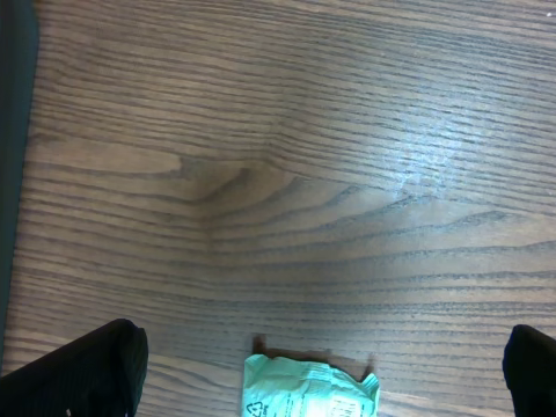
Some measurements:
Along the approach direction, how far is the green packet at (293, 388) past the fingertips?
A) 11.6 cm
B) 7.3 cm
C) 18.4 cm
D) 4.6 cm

B)

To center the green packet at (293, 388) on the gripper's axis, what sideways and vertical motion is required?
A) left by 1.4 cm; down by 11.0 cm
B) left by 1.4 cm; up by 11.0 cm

A)

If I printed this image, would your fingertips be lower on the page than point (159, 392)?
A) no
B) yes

A)

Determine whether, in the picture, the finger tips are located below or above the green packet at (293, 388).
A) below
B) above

B)

